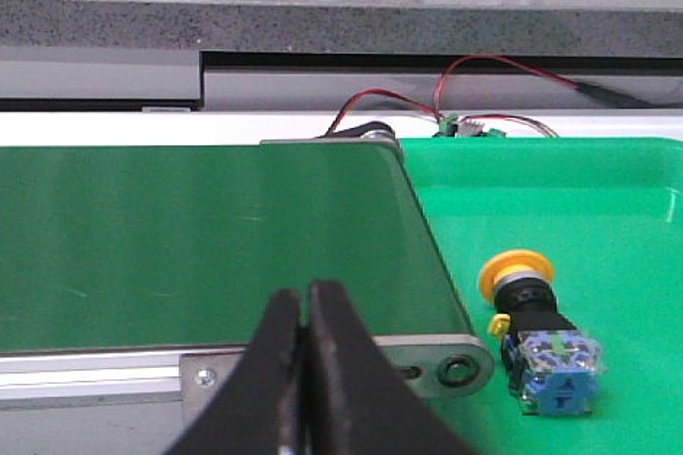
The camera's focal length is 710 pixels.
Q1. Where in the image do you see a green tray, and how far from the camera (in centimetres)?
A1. 669,208, 47cm

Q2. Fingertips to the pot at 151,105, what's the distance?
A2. I can't spot any pot.

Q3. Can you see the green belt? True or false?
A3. True.

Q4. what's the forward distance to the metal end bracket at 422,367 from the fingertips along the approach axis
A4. Approximately 12cm.

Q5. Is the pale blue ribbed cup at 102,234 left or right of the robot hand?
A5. The camera can't see the pale blue ribbed cup from here.

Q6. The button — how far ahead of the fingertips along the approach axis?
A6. About 18cm along the axis.

